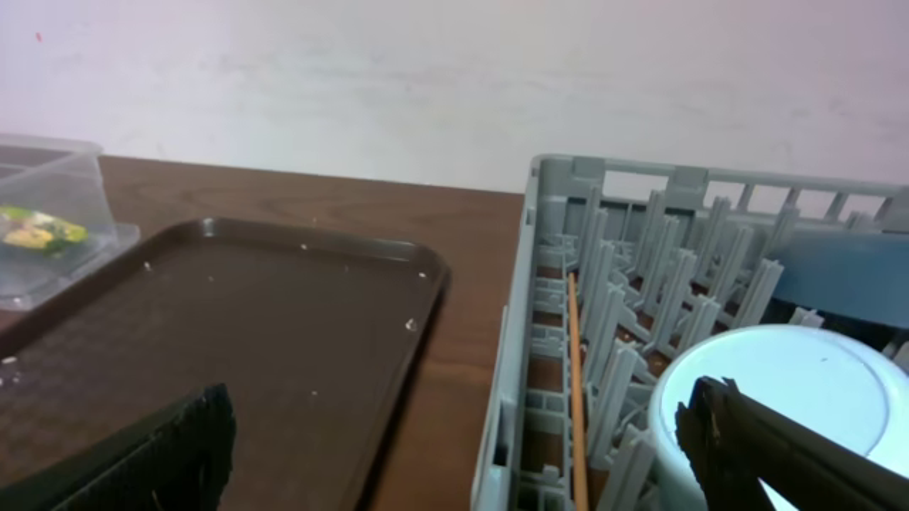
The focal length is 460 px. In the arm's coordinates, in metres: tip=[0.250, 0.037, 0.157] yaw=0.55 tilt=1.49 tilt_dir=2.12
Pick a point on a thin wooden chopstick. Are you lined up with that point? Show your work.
Thin wooden chopstick: at (578, 444)
Where the gripper would land if lowered straight down: below the image
Gap right in the image ≈ 0.072 m
Gap up in the image ≈ 0.110 m
Image right, in the arm's axes = (cos(yaw), sin(yaw)) = (cos(0.55), sin(0.55)) = (0.853, 0.523)
Image up, in the arm's axes = (-sin(yaw), cos(yaw)) = (-0.523, 0.853)
Move = gap right * image right + gap up * image up = 0.072 * (0.853, 0.523) + 0.110 * (-0.523, 0.853) = (0.004, 0.131) m
Goal = tip + move = (0.250, 0.037) + (0.004, 0.131) = (0.254, 0.168) m
Length of the move = sqrt(0.004^2 + 0.131^2) = 0.131 m
Lined up (within 0.02 m)? 0.131 >= 0.02, so no
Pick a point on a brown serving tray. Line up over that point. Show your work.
Brown serving tray: at (273, 310)
Where the gripper would land if lowered straight down: below the image
Gap right in the image ≈ -0.152 m
Gap up in the image ≈ 0.250 m
Image right, in the arm's axes = (cos(yaw), sin(yaw)) = (cos(0.55), sin(0.55)) = (0.853, 0.523)
Image up, in the arm's axes = (-sin(yaw), cos(yaw)) = (-0.523, 0.853)
Move = gap right * image right + gap up * image up = -0.152 * (0.853, 0.523) + 0.250 * (-0.523, 0.853) = (-0.260, 0.134) m
Goal = tip + move = (0.250, 0.037) + (-0.260, 0.134) = (-0.010, 0.171) m
Length of the move = sqrt((-0.260)^2 + 0.134^2) = 0.292 m
Lined up before the move (within 0.02 m)? 0.292 >= 0.02, so no
